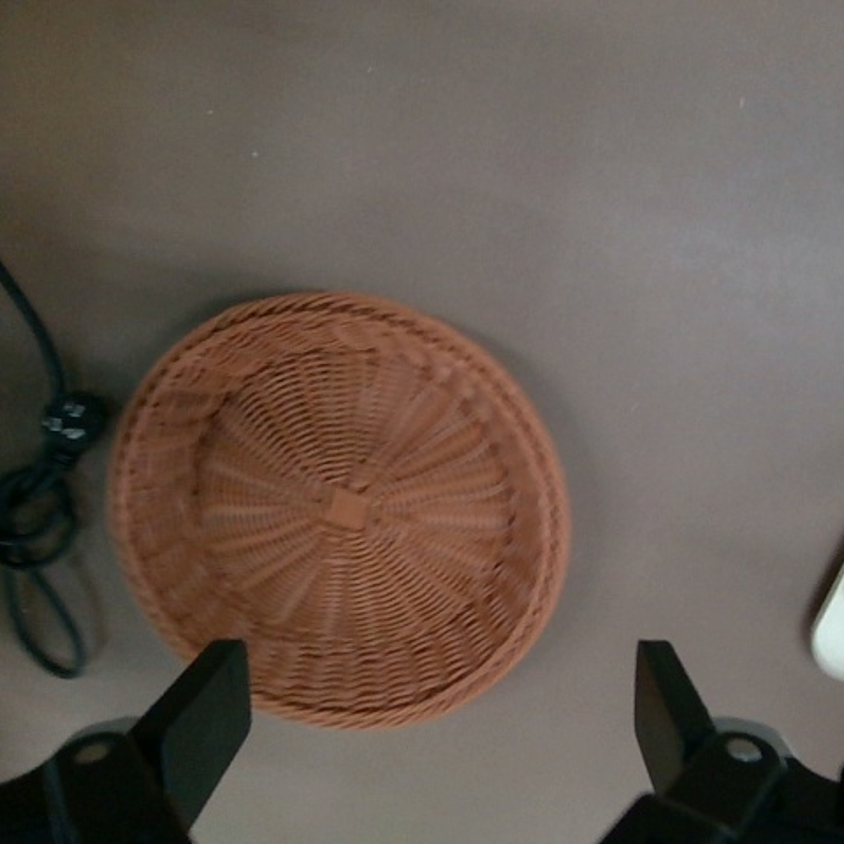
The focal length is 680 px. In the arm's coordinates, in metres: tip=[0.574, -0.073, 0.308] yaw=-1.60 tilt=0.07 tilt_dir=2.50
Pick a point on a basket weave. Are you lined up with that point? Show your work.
Basket weave: at (340, 496)
Where the gripper would land: (493, 420)
Offset right in the picture ≈ -0.105 m
Offset up in the picture ≈ -0.058 m
Picture right, in the arm's axes = (cos(yaw), sin(yaw)) = (cos(-1.60), sin(-1.60)) = (-0.029, -1.000)
Picture up, in the arm's axes = (-sin(yaw), cos(yaw)) = (1.000, -0.029)
Move = offset right · picture right + offset up · picture up = -0.105 · (-0.029, -1.000) + (-0.058) · (1.000, -0.029) = (-0.055, 0.107) m
Target = tip + move = (0.574, -0.073) + (-0.055, 0.107) = (0.519, 0.034) m
Length of the move = √((-0.055)² + 0.107²) = 0.120 m
Lined up (within 0.02 m)? 0.120 ≥ 0.02, so no
